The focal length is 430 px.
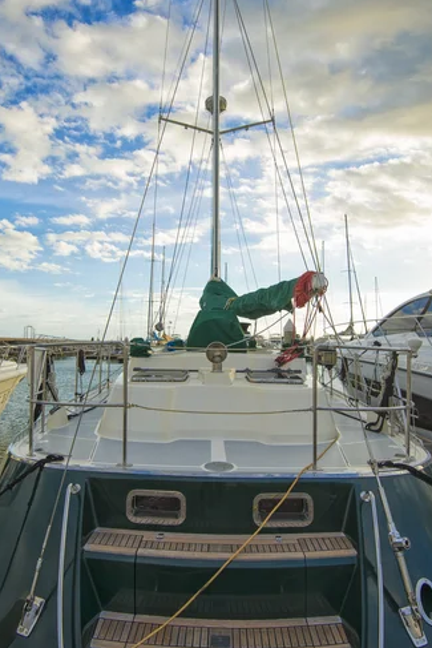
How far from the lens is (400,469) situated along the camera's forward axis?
2.80m

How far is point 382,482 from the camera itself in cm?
268

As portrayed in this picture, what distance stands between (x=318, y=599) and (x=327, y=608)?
0.22ft

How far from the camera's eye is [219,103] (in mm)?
8060

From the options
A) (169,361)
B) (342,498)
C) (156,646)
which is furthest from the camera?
(169,361)

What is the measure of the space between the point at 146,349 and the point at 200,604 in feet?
10.3

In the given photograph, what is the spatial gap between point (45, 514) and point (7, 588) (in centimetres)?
43

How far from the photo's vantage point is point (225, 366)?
529 cm

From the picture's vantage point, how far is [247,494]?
8.62ft

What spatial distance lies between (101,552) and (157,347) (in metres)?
4.25

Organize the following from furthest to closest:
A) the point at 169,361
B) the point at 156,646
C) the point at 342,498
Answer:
1. the point at 169,361
2. the point at 342,498
3. the point at 156,646

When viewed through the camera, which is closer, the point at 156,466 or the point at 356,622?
the point at 356,622

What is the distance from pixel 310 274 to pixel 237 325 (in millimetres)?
1401

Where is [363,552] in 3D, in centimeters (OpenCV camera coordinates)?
(83, 129, 245)

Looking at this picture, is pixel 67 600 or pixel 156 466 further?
pixel 156 466

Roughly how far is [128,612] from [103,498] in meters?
0.63

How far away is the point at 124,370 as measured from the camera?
270 centimetres

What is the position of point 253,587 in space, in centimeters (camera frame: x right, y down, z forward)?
(21, 149, 247)

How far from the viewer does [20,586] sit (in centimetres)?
248

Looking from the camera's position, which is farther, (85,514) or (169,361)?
(169,361)

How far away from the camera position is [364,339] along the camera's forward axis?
11.2m

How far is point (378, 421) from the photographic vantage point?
3.95 metres

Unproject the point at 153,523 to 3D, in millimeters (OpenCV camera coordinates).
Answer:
(-379, 1212, 2647)
